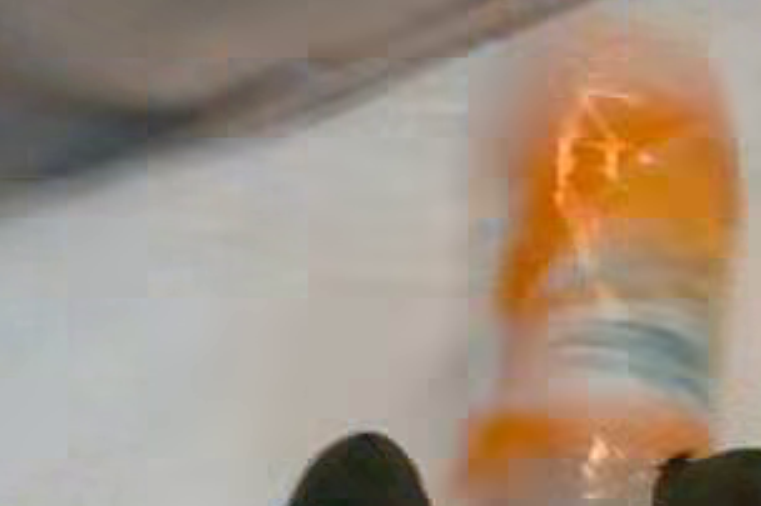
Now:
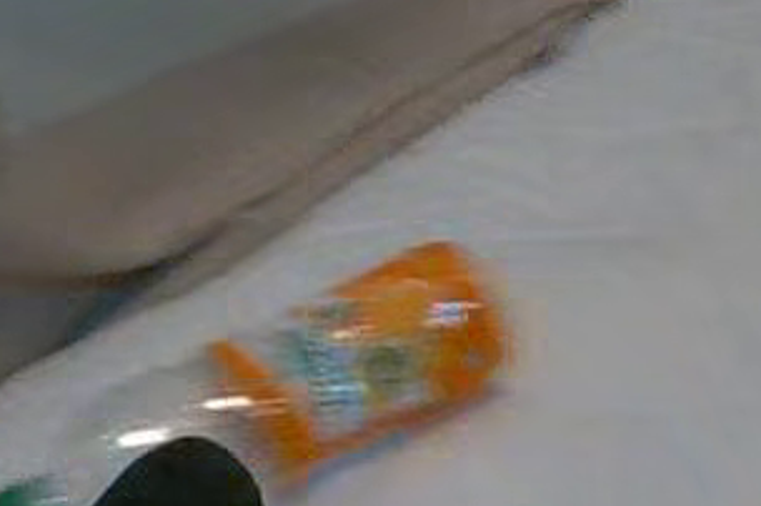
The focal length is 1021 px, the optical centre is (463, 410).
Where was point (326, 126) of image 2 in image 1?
out of view
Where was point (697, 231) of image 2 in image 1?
out of view
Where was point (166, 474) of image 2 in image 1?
on the gripper
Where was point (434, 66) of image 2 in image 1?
out of view
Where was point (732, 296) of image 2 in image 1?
out of view
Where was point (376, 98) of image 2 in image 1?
out of view
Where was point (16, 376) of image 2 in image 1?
out of view
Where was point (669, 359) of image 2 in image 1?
out of view
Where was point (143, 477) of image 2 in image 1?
on the gripper
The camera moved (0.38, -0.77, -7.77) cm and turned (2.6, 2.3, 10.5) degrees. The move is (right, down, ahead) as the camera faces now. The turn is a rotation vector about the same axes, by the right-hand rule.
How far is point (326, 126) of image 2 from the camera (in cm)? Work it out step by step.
Same point in image 1: out of view, so can't triangulate
Depth by eye ≈ 50.7 cm
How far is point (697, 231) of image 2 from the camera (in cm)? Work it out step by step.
Same point in image 1: out of view, so can't triangulate
Depth by eye ≈ 45.1 cm
